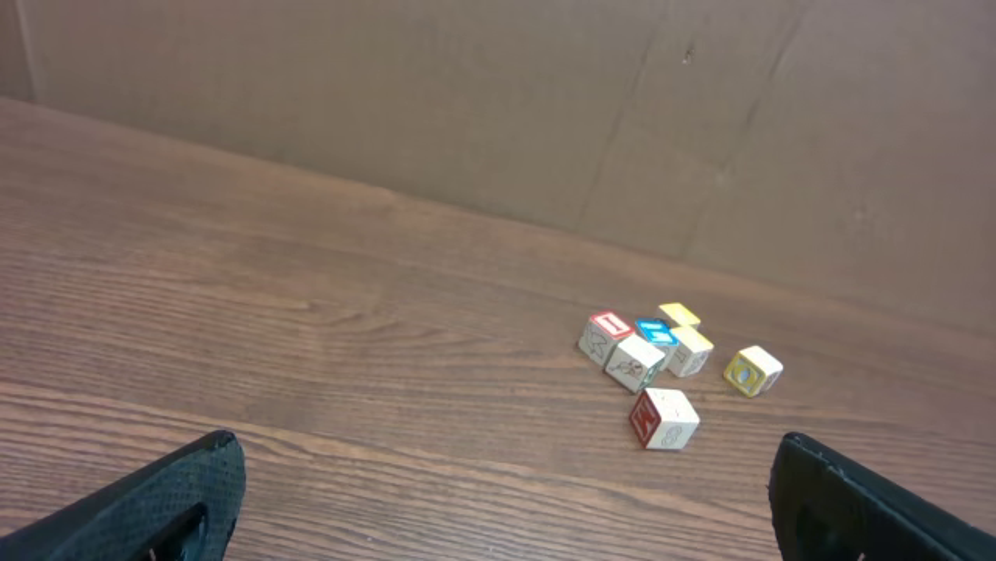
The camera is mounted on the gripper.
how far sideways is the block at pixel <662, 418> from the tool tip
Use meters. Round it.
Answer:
0.11m to the right
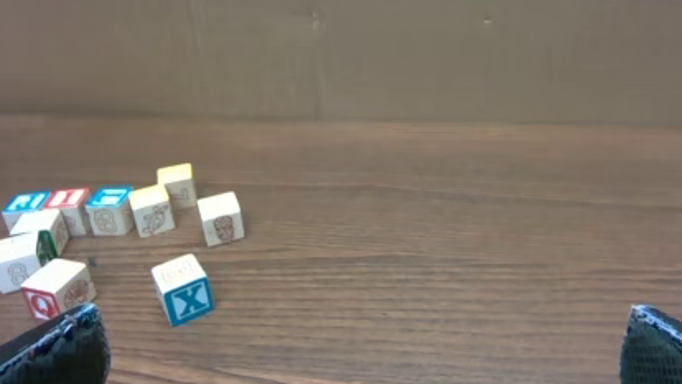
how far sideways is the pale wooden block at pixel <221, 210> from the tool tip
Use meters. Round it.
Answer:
0.11m to the left
